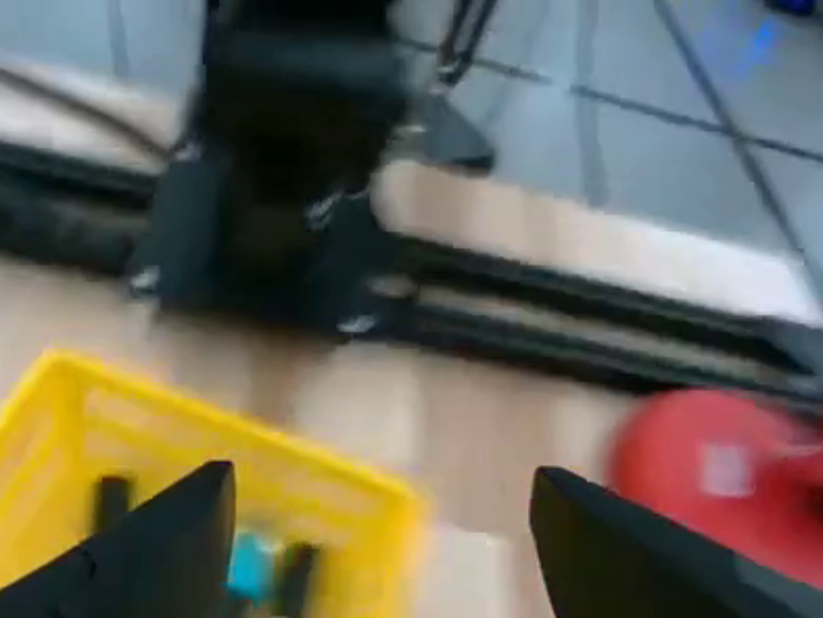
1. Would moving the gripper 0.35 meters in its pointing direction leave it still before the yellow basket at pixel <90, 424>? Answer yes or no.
No.
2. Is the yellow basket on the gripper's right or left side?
Left.
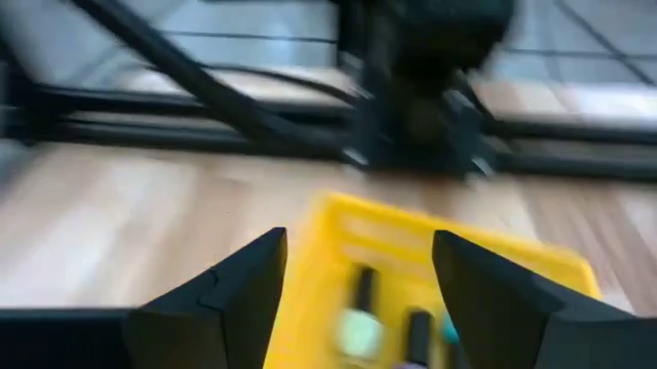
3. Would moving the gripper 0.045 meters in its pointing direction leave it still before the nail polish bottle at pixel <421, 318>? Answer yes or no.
Yes.
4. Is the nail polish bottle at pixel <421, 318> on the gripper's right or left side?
Right.
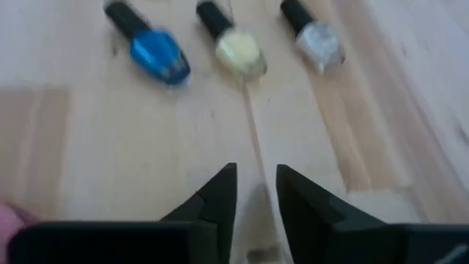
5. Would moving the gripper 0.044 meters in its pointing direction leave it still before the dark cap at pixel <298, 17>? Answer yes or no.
Yes.
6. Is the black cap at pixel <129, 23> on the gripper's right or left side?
Left.
